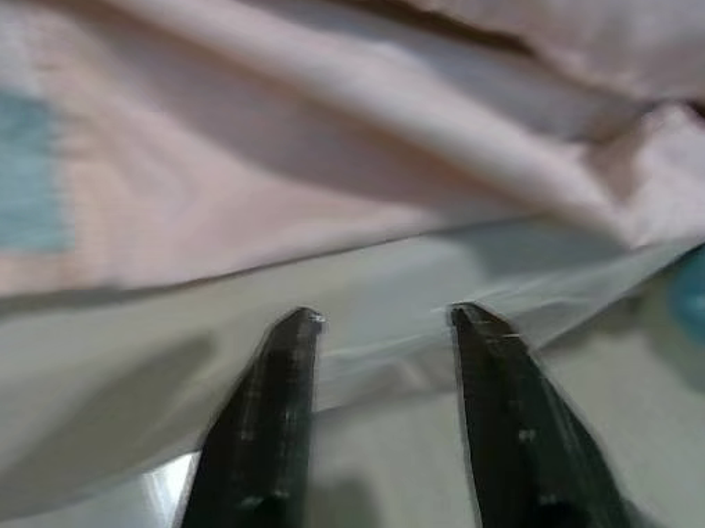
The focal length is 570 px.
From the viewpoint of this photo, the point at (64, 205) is 12.8 centimetres away.
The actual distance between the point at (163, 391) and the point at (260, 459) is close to 11.0 centimetres.
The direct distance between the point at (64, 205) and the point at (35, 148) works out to 1.4 centimetres.
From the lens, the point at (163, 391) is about 17.2 centimetres away.
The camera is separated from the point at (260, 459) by 7.3 centimetres.
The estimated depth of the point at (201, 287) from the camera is 15.7 centimetres.
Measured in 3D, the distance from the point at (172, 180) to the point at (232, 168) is 1.8 centimetres.
